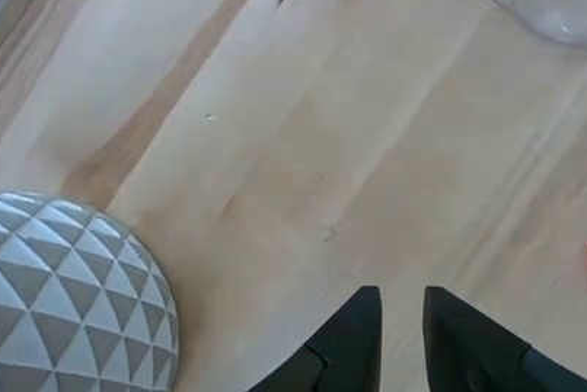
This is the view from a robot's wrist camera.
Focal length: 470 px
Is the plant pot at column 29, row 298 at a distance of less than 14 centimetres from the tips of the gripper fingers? yes
